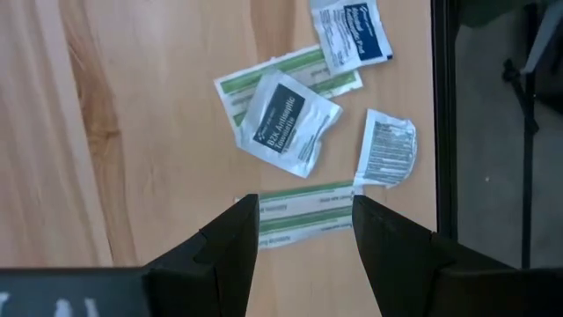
[request] In the image from the wrist camera, what shift lines the gripper up on the white antiseptic packet near x=290, y=117, in mm? Reply in plain English.
[reply] Translate 6 millimetres left and 21 millimetres up.
[request] Tell me if the tool tip is pointed at the green-and-white strip near x=305, y=211 with no more than 20 millimetres of miss. Return a boolean.
[reply] false
[request] How much more forward travel do the fingers need to be level with the white antiseptic packet near x=290, y=117, in mm? Reply in plain English.
[reply] 74 millimetres along the approach axis.
